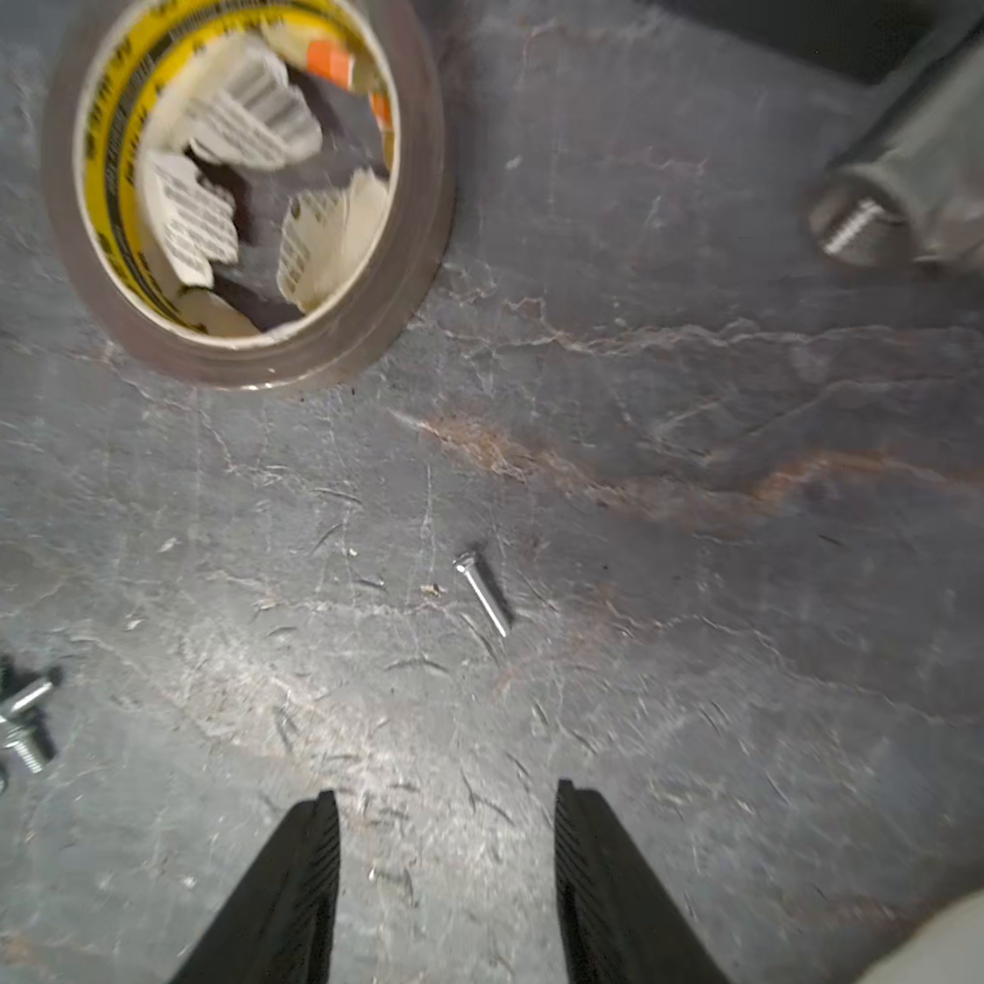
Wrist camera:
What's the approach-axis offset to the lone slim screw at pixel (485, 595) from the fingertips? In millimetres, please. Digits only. 69
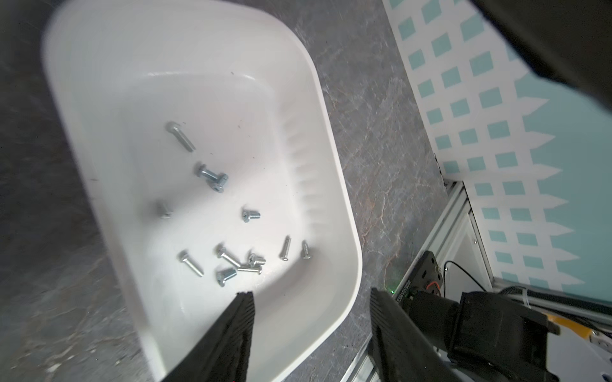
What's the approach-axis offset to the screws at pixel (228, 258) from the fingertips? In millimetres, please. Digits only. 78
